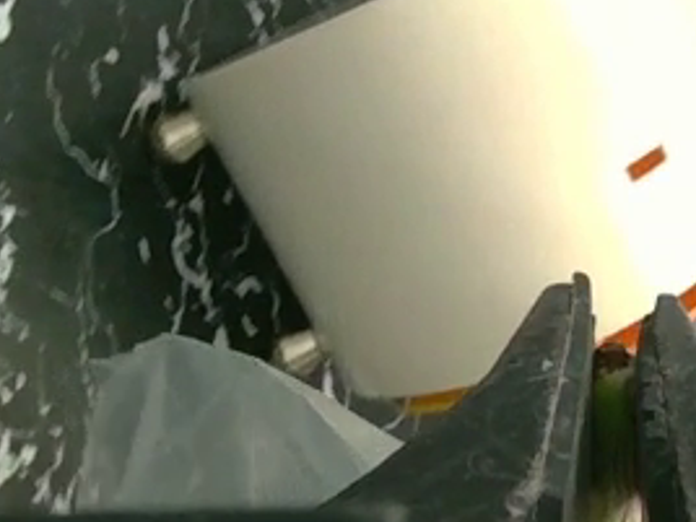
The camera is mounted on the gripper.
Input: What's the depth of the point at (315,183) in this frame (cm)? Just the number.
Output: 48.9
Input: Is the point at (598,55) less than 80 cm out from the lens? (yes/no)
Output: Yes.
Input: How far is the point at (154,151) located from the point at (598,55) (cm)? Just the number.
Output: 24.2
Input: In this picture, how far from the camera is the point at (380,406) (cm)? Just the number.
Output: 64.8
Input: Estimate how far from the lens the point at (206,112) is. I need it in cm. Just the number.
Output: 52.4
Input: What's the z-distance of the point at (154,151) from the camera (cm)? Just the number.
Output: 58.7
